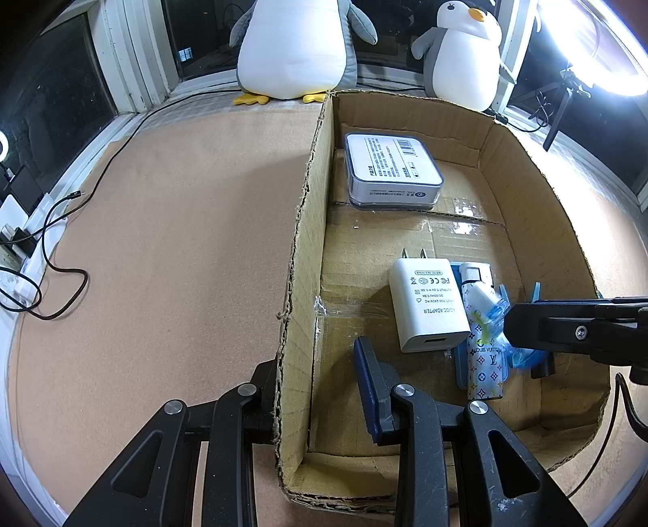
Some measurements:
What's the camera's distance to the spot at pixel (317, 269), in centimeters?

~13.8 centimeters

What's the range from the camera to the spot at pixel (211, 390), in centimeters?

~12.3 centimeters

Which one is more in the foreground, the spot at pixel (277, 325) or the spot at pixel (453, 280)?

the spot at pixel (453, 280)

